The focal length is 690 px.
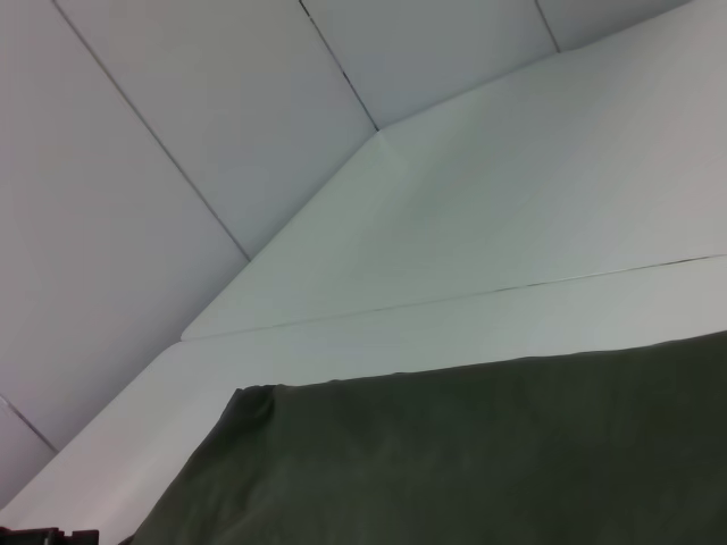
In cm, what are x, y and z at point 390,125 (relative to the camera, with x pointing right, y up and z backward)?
(3.8, 29.1, -133.7)

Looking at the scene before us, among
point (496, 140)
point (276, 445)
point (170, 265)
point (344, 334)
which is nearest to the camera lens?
point (276, 445)

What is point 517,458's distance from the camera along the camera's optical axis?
0.395m

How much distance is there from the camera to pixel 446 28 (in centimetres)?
113.7

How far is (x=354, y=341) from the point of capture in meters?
0.647

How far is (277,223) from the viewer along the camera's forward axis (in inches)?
47.06

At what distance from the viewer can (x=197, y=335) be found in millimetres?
948

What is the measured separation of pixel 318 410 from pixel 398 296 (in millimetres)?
156

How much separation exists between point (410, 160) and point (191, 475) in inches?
24.74

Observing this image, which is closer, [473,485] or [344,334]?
[473,485]

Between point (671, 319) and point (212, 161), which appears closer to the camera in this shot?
point (671, 319)

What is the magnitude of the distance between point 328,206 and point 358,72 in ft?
1.068

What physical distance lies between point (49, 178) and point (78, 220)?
6.8 centimetres

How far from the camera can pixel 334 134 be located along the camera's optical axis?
1.290 m

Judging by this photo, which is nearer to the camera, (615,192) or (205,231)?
(615,192)

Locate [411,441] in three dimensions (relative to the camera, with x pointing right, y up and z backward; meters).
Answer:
(0.028, -0.112, -0.465)

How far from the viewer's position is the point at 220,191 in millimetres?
1128

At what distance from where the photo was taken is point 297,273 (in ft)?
3.039

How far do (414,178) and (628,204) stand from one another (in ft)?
1.429

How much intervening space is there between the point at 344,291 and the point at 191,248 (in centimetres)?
40.9

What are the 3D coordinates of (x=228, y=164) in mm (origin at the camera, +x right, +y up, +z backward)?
(-234, 184, -1140)

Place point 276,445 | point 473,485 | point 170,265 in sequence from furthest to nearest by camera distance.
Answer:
point 170,265 → point 276,445 → point 473,485

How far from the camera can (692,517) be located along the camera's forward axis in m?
0.295
